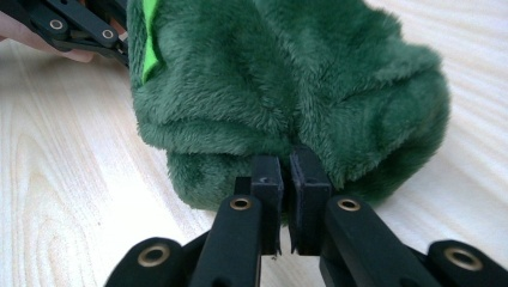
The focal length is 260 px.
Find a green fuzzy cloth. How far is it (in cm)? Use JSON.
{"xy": [279, 74], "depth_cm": 11.2}
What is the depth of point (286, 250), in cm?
11.0
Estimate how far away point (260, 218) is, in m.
0.064
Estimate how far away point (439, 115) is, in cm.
9.9
